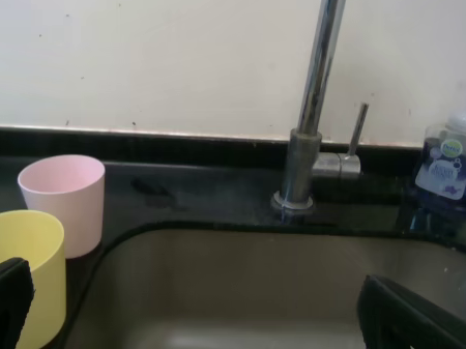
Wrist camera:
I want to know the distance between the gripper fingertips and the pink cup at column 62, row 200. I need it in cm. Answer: 23
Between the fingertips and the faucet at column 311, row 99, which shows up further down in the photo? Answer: the fingertips
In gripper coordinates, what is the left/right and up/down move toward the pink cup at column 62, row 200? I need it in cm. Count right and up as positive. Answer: -12, -9
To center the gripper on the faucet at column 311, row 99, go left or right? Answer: right
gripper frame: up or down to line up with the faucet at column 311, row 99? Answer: down
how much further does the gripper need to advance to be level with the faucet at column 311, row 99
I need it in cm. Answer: 30
